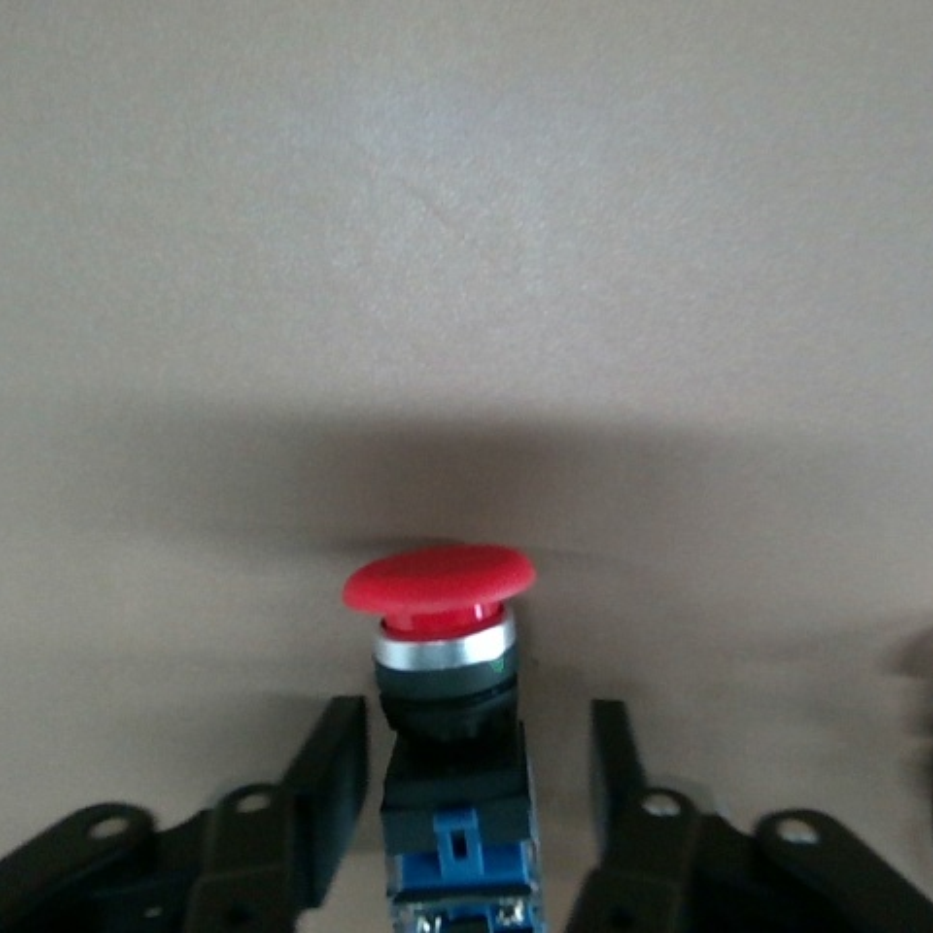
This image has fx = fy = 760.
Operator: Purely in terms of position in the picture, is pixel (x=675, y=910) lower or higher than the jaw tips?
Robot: lower
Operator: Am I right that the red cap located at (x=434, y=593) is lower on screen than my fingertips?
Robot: no
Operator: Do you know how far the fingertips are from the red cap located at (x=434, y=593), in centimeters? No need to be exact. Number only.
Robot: 4
